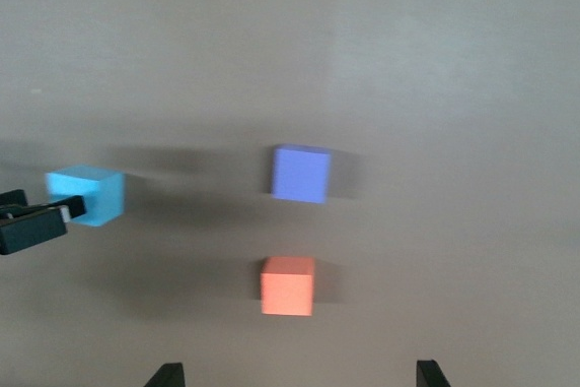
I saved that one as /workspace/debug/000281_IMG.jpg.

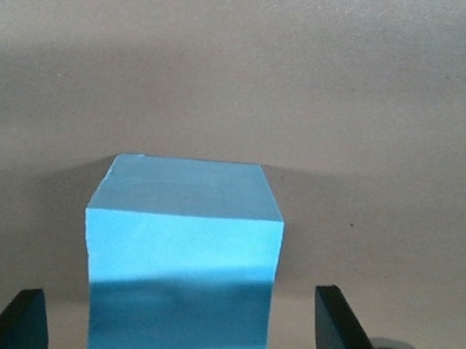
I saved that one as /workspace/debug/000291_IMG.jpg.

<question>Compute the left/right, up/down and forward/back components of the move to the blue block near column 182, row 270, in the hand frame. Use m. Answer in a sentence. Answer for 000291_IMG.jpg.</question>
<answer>The blue block near column 182, row 270 is 0.002 m right, 0.021 m up and 0.025 m back.</answer>
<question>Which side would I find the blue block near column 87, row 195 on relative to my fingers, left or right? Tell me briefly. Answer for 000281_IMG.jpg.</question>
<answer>The blue block near column 87, row 195? left.</answer>
